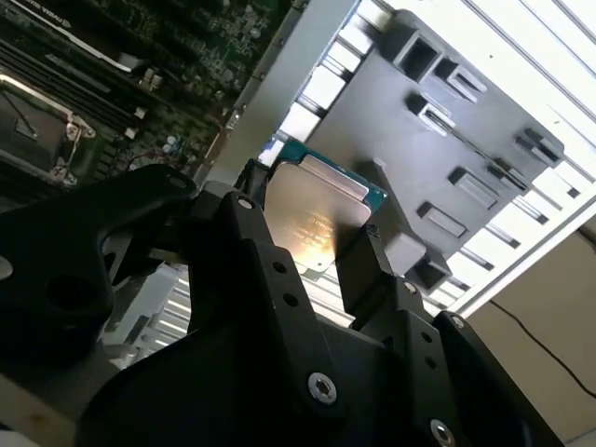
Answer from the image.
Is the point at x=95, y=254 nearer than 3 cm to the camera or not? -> No.
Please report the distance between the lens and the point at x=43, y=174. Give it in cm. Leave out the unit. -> 34.9
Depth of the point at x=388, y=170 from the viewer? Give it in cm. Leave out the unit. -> 37.1
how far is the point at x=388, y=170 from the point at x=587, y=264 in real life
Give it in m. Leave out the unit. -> 1.537
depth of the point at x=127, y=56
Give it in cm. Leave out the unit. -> 23.8
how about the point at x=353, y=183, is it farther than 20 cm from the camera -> No.
